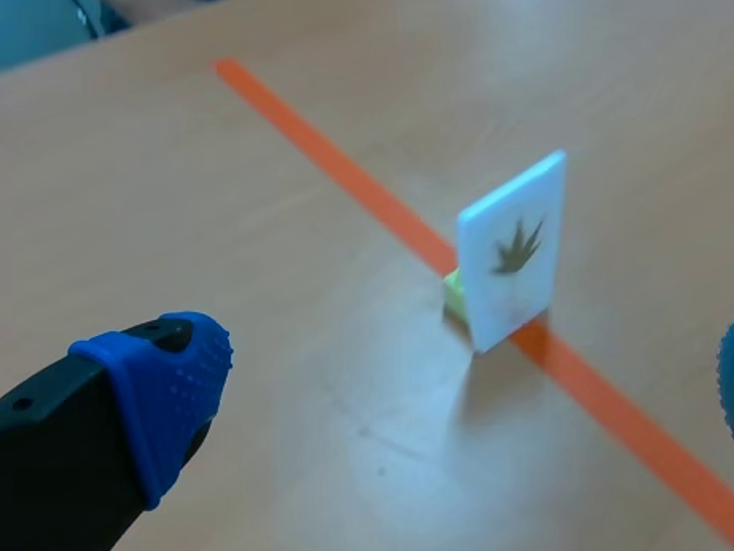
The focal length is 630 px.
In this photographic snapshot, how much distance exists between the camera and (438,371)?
0.978 feet

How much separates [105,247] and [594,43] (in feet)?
1.276

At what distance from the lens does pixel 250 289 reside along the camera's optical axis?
0.344 m

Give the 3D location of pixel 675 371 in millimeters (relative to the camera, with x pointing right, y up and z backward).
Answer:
(148, -46, -286)

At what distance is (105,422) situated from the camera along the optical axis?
86mm

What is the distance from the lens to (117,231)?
15.06 inches

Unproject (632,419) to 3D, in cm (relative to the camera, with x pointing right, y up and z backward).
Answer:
(12.1, -6.6, -27.1)

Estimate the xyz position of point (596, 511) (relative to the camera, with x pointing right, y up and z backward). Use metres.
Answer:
(0.094, -0.098, -0.246)

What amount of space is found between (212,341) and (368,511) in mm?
175

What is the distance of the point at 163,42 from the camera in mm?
532

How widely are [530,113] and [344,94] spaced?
5.30 inches

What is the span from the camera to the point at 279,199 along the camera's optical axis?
0.391 metres

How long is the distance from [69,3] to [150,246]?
0.775 meters

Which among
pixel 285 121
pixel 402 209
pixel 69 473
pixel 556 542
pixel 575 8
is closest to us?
pixel 69 473

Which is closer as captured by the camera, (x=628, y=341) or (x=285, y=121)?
(x=628, y=341)

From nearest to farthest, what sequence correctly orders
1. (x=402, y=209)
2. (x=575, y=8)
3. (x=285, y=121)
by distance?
1. (x=402, y=209)
2. (x=285, y=121)
3. (x=575, y=8)

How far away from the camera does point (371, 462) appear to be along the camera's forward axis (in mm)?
270

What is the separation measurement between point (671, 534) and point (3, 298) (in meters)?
0.351

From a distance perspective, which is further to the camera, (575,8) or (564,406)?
(575,8)

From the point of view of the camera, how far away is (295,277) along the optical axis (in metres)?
0.347

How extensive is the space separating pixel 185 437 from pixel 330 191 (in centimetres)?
30.1

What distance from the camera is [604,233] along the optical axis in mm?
351
